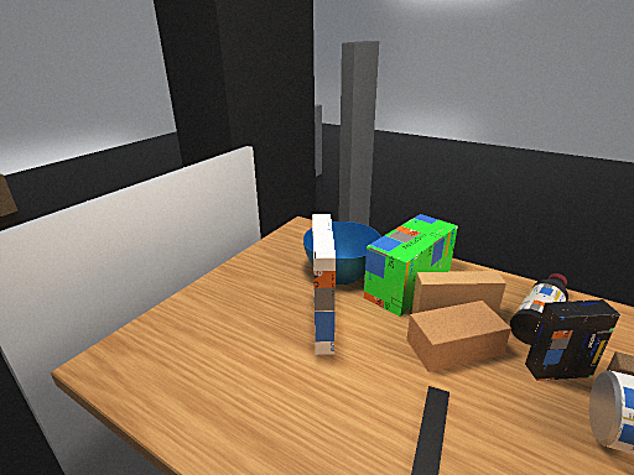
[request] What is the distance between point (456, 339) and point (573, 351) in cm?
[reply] around 15.2 cm
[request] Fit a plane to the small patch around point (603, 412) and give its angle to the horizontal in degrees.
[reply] around 90 deg
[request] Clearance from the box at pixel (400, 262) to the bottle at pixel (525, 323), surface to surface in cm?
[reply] around 14.5 cm
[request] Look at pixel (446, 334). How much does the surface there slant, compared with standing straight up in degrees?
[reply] around 89 deg
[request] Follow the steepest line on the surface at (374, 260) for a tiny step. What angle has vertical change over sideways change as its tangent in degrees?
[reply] around 90 deg
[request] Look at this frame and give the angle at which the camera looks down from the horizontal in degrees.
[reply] around 28 deg
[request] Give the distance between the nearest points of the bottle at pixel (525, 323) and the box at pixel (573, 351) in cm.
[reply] around 2.2 cm
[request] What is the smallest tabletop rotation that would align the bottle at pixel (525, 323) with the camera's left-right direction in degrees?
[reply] around 49 deg
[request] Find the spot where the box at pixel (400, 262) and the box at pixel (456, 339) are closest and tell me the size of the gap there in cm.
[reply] around 5.4 cm
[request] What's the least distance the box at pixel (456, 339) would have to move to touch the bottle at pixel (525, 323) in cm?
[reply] around 3.2 cm
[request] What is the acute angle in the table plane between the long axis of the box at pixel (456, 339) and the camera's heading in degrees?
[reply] around 75 deg
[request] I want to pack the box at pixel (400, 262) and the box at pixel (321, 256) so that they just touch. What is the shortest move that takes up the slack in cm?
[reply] around 6.2 cm
